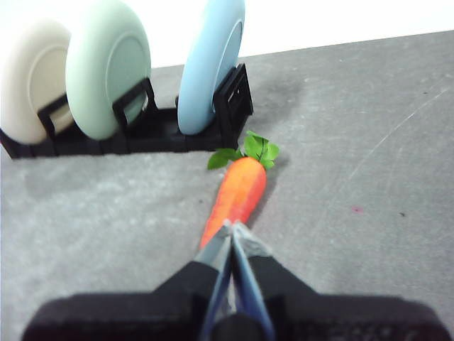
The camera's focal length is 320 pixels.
Would rotating the camera to the right push the plate located at <108, 62> further from the centre of view? Yes
If I add a logo on one half, which half makes it overlap the plate located at <108, 62>, right or left? Left
